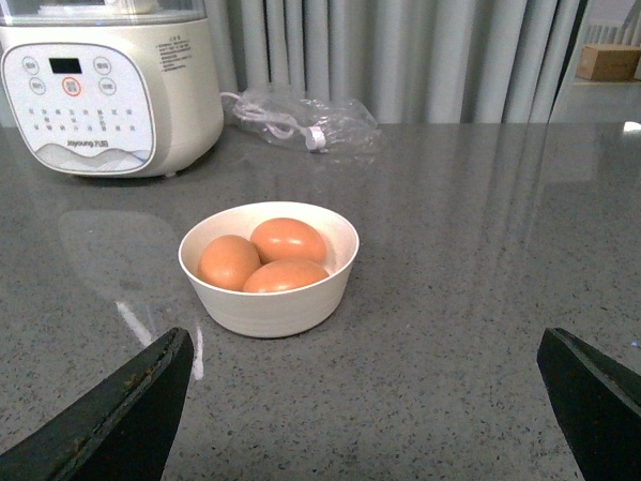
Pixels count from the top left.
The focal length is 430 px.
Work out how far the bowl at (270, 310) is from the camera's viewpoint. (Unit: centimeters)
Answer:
That's 24.8 centimetres.
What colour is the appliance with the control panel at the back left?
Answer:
The appliance is cream or off-white.
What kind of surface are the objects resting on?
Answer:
A dark grey speckled tabletop or counter
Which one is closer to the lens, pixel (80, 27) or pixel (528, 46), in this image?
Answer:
Pixel (80, 27) is closer to the camera.
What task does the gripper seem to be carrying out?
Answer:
The open gripper may be about to reach for the bowl of eggs or something in it, though the exact task isn't clear.
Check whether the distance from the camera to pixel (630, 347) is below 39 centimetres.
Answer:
yes
